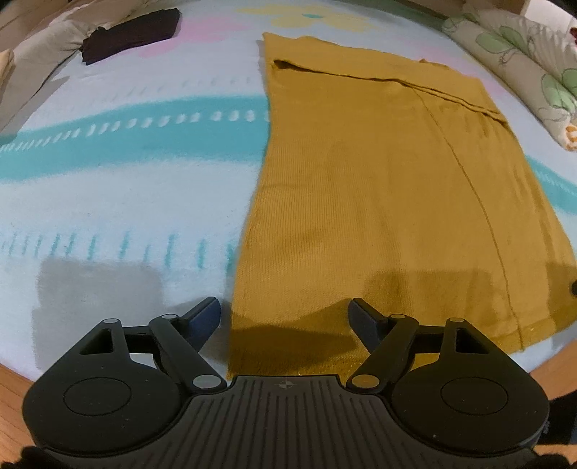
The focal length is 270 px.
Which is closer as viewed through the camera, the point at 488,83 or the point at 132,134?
the point at 132,134

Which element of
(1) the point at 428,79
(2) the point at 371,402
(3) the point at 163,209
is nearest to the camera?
(2) the point at 371,402

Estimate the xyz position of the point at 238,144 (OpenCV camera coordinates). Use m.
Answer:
(-0.039, -0.079, 0.204)

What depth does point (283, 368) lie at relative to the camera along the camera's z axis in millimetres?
137

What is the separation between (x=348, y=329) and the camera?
14.8cm

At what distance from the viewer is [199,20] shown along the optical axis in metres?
0.390

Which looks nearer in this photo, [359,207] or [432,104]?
[359,207]

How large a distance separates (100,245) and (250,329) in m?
0.114

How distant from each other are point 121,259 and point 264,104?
0.189 meters

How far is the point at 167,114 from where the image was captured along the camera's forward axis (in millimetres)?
218

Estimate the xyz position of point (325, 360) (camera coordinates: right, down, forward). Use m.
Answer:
(0.022, 0.066, 0.140)

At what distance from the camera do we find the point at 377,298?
16.0cm

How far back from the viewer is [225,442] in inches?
1.63

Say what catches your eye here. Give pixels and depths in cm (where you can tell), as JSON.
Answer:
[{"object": "folded dark garment", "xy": [130, 32]}, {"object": "mustard-yellow knit garment", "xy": [379, 188], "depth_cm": 20.3}, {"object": "mat", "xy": [108, 201], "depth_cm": 16.4}, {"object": "flowered quilt", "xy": [522, 61]}]

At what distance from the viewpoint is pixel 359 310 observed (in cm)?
12.6

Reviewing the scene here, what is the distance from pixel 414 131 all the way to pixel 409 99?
6.9 cm

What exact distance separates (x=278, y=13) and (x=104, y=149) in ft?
1.696

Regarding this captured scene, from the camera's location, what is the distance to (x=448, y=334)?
0.079 metres
